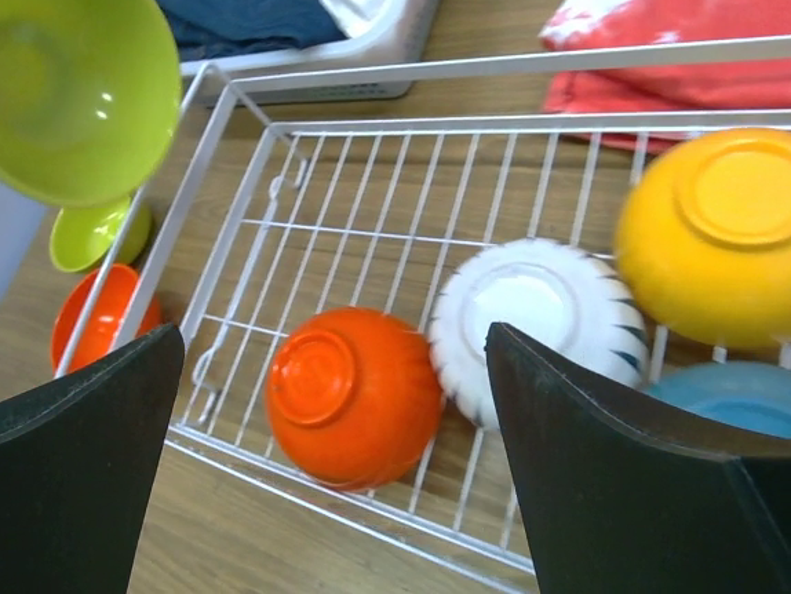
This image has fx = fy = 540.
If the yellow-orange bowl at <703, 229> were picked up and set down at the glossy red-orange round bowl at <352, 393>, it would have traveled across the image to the left.
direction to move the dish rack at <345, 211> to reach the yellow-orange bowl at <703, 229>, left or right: right
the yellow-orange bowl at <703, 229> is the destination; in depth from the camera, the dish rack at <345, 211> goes closer
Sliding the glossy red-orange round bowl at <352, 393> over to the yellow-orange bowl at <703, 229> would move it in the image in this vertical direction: up.
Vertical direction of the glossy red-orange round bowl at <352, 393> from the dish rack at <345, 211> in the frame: down
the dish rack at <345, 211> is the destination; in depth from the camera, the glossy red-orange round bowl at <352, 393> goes farther
